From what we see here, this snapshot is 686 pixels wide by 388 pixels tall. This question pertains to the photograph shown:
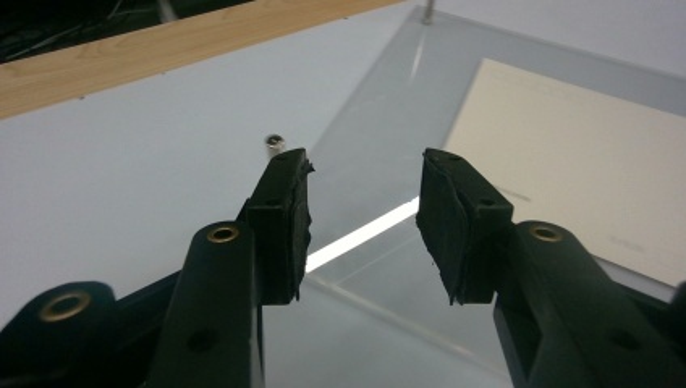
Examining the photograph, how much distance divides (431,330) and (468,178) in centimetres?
8.7

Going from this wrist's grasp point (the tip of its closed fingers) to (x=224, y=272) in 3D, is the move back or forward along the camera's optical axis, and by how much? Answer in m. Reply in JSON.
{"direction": "back", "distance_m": 0.043}

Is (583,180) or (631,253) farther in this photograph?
(583,180)

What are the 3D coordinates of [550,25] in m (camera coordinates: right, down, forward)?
(0.177, -0.145, 0.297)

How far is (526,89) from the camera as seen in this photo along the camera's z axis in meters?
0.25

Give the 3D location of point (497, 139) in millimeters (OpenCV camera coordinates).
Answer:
(96, -34, 217)

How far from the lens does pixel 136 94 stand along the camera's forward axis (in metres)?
0.23

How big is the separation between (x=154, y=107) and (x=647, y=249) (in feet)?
0.96

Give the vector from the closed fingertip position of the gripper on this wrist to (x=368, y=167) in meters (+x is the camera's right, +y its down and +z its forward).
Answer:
(0.009, -0.011, 0.094)

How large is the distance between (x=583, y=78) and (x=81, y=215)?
333mm

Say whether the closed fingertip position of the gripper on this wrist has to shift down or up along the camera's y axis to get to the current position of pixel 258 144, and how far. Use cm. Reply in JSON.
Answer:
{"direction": "up", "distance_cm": 2.5}

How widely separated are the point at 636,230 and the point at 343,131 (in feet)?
0.55

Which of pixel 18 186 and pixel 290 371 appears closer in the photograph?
pixel 290 371

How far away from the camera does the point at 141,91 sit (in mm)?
233

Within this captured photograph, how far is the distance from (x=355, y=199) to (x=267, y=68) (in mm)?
127

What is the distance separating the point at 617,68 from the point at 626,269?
0.581ft

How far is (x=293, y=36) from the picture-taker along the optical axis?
0.27m

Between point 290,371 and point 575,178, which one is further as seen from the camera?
point 575,178

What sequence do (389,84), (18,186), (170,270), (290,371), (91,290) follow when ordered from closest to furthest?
(91,290) < (290,371) < (170,270) < (18,186) < (389,84)

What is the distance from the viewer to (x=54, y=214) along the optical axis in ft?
0.58

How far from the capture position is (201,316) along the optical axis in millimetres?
55

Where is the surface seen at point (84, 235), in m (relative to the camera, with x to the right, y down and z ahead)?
(-0.126, 0.020, 0.170)

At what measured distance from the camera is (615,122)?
23.0 cm

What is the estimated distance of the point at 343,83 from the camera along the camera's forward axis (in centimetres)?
24.4

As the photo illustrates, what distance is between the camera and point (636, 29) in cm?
29.5

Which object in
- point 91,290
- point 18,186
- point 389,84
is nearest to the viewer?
point 91,290

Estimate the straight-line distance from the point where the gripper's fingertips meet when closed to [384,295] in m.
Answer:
0.07
